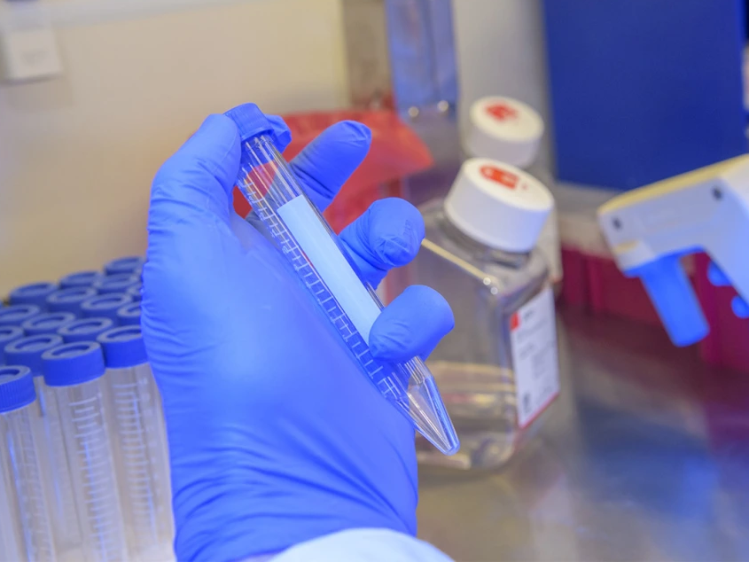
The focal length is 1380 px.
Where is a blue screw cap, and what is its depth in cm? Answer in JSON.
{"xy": [260, 125], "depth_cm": 43.0}
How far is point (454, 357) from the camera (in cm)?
60.0
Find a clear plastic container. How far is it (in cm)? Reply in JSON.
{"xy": [330, 277], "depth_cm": 41.9}
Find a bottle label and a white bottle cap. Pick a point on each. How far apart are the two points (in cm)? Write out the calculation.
Bottle label: pixel (534, 356), depth ≈ 58.1 cm
White bottle cap: pixel (498, 205), depth ≈ 55.1 cm
Offset across the image ≈ 6.5 cm
Depth offset = 58.1 - 55.1 = 3.0 cm
Total distance = sqrt(offset across the image^2 + depth offset^2) = sqrt(6.5^2 + 3.0^2) = 7.2 cm
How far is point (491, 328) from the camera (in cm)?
59.1
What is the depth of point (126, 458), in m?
0.497
